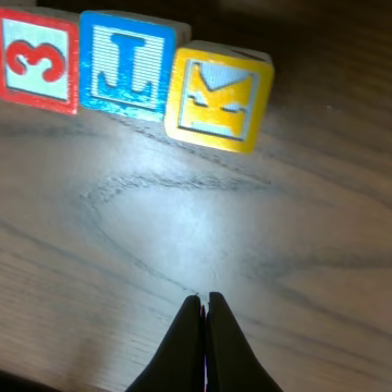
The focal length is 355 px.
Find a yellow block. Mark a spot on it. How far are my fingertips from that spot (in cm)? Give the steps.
Where the fingertips would meet: pixel (197, 324), depth ≈ 9.5 cm
Yellow block: pixel (218, 97), depth ≈ 10.8 cm
Forward = object depth − fingertip depth = 10.8 − 9.5 = 1.3 cm
Right of the fingertips ≈ 0.6 cm
Down from the fingertips ≈ -6.5 cm
Distance = √(forward² + right² + down²) = √(1.3² + 0.6² + (-6.5)²) = 6.7 cm
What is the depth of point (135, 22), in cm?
10.3
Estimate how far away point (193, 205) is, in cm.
16.2
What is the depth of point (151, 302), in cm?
19.3
